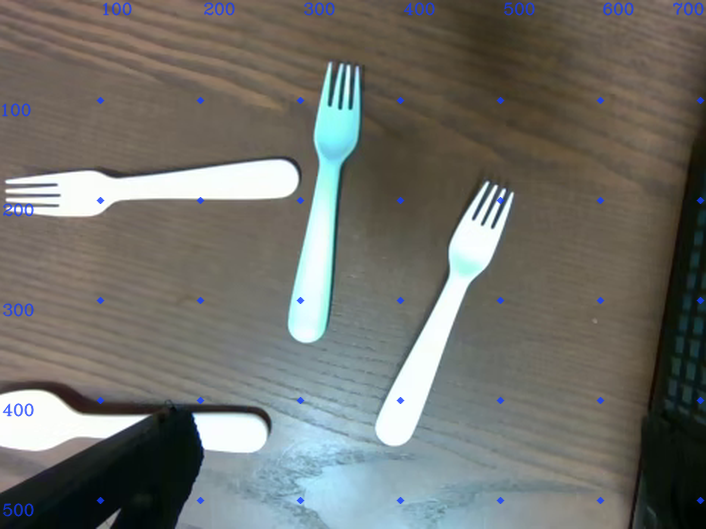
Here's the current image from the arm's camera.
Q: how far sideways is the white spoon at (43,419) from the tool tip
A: 21.0 centimeters to the left
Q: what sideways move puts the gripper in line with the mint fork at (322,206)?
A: 5.4 centimeters to the left
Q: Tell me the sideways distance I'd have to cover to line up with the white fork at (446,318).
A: 1.8 centimeters to the right
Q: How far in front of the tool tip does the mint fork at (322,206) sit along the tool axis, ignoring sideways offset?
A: 19.4 centimeters
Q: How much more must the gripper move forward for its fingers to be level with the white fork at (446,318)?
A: 16.8 centimeters
